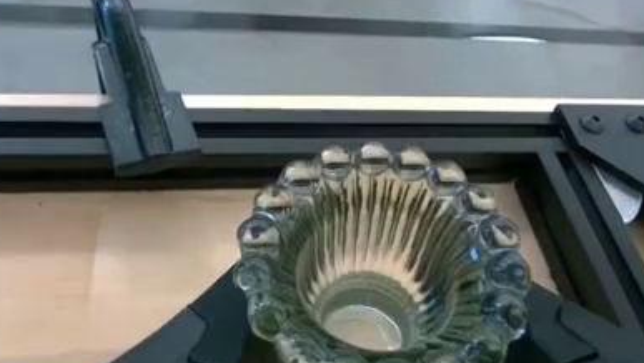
Under 0.69 m from the camera, the surface at 361,39?
Answer: No.
Find the depth of the surface at 416,72. [metres] No need to be exact. Leave out the unit.
Answer: 1.5
Where in the image can you see a black frame rail? Not visible? Then just say "n/a".
Answer: 287,140
Where in the image can you see a black post? Not visible? Then just say "n/a".
Answer: 128,74
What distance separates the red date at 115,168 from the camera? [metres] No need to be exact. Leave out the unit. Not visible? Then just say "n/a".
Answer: n/a
